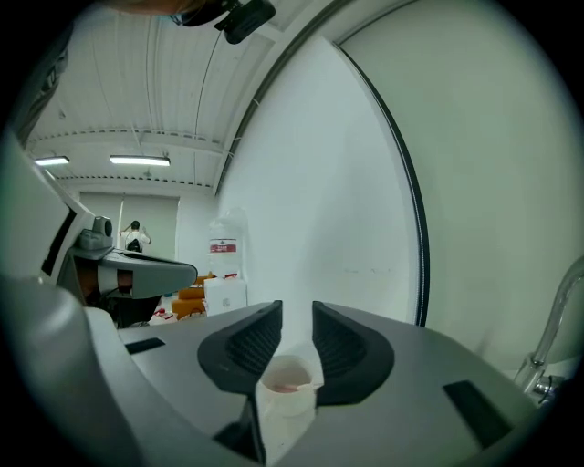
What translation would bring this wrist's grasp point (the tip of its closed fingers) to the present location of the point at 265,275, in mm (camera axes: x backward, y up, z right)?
(-592, -171, -135)

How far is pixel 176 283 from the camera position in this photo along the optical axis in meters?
0.117

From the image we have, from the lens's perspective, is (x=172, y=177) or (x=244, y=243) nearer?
(x=244, y=243)

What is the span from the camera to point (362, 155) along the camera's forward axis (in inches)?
11.77

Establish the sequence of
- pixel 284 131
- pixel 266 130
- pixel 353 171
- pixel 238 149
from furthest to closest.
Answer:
pixel 238 149 → pixel 266 130 → pixel 284 131 → pixel 353 171

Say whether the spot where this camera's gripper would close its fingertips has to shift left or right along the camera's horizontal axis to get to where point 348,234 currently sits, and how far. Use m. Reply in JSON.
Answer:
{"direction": "right", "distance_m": 0.144}

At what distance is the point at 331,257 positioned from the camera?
365 millimetres

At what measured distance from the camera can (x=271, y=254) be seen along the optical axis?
2.169 feet

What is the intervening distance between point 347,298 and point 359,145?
1.299 ft

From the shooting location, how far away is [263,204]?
2.605 feet

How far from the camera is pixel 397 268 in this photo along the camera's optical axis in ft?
0.743

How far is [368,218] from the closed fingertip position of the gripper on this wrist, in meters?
0.267

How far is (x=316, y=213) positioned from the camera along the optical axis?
42.6 cm

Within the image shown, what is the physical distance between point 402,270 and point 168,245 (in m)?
4.603

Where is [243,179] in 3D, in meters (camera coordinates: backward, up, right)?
(-1.300, 0.551, -0.505)

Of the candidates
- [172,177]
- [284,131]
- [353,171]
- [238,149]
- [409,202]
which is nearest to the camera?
[409,202]

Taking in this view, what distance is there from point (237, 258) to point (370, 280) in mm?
976

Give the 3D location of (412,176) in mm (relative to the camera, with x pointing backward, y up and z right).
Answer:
(-312, 168, 352)

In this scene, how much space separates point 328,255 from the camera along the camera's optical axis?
0.375m

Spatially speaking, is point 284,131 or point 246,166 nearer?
point 284,131

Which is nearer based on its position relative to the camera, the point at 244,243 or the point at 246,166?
the point at 244,243

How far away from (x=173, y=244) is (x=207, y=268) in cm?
117.5

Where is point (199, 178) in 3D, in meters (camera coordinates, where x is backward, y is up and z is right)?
(-3.112, 1.470, -2.492)

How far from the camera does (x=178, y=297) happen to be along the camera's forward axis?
1200 mm

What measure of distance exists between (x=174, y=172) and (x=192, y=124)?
1.831 metres

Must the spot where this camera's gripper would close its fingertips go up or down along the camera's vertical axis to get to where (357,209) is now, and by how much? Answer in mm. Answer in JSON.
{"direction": "up", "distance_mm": 111}

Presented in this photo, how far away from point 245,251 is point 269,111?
1171mm
